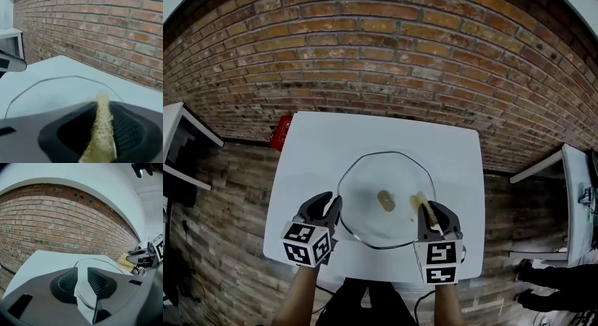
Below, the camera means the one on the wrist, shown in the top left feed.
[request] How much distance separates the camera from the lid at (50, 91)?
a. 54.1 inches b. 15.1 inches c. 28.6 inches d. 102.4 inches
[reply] b. 15.1 inches
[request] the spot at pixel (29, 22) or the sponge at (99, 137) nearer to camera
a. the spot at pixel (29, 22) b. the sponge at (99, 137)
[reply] b. the sponge at (99, 137)
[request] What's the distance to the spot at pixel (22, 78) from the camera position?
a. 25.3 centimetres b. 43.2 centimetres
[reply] b. 43.2 centimetres
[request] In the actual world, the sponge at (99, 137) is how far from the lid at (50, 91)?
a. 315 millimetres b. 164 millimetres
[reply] a. 315 millimetres
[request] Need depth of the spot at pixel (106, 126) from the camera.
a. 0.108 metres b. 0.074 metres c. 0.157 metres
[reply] a. 0.108 metres
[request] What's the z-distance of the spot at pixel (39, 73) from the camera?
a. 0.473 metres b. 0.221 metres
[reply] a. 0.473 metres
